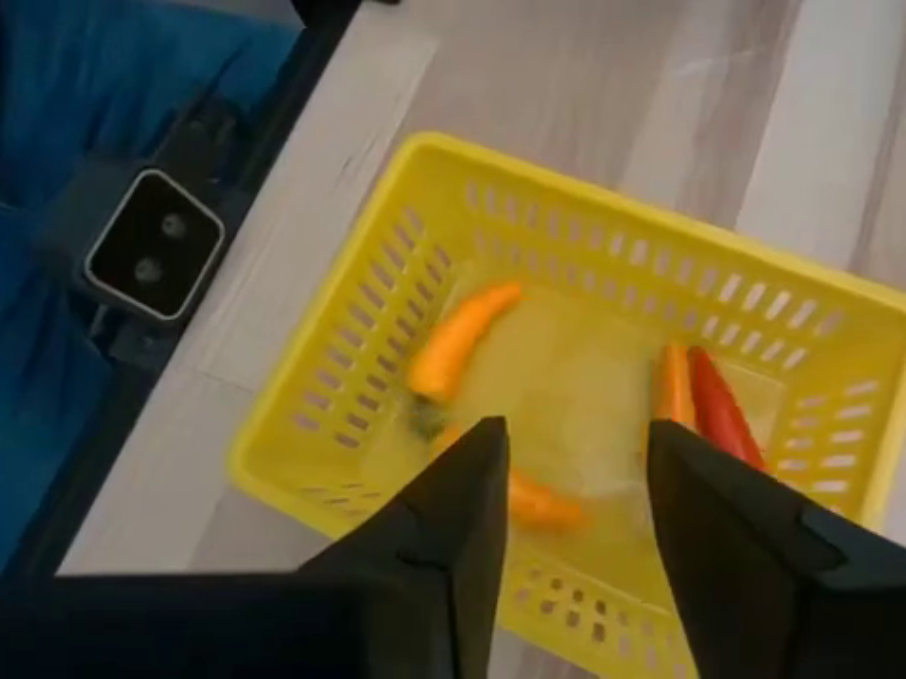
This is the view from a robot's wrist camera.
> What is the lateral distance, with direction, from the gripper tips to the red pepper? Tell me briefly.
Approximately 52 mm right.
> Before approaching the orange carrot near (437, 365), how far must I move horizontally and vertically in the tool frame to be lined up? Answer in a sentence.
Go 39 mm left and 23 mm down.
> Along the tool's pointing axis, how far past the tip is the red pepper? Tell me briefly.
Something like 72 mm.
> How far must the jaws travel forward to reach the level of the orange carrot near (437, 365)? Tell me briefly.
Around 91 mm forward.
